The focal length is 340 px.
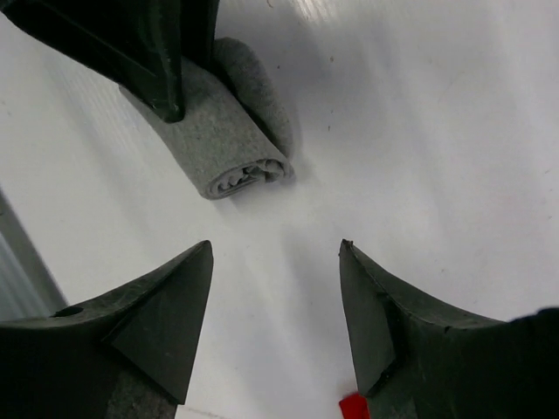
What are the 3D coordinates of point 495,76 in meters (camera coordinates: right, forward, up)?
(0.121, 0.196, 0.076)

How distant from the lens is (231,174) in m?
0.178

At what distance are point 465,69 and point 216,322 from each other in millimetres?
224

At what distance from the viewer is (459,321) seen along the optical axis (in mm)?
66

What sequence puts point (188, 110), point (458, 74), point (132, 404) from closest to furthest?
point (132, 404)
point (188, 110)
point (458, 74)

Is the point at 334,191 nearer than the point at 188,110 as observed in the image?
No

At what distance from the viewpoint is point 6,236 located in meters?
0.236

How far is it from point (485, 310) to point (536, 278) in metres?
0.037

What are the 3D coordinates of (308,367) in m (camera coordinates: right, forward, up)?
(0.015, 0.238, -0.111)

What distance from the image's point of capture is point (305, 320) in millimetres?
232

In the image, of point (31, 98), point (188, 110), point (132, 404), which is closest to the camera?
point (132, 404)

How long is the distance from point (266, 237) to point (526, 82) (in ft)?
0.587

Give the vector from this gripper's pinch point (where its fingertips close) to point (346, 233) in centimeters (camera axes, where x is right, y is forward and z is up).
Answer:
(4.3, 7.0, 0.2)

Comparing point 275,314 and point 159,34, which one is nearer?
point 159,34

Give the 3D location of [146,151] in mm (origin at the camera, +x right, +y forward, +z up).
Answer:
(-90, 219, 36)

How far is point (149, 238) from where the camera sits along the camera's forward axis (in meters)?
0.230

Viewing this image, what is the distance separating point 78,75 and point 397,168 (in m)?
0.208

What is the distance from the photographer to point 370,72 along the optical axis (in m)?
0.201

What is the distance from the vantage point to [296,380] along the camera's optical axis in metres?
0.241

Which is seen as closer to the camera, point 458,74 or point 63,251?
point 458,74

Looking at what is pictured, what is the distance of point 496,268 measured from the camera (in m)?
0.216

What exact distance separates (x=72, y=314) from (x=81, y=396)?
2.0 cm

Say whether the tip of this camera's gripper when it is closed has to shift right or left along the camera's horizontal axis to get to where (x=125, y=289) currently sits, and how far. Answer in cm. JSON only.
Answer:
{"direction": "left", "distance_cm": 3.9}

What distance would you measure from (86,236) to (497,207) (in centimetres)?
26.8

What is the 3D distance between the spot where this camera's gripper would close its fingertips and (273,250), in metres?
0.076

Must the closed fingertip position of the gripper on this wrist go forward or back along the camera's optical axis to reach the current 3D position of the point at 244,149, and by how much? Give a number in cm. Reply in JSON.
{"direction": "forward", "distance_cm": 2.4}

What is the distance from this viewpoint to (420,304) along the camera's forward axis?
82mm
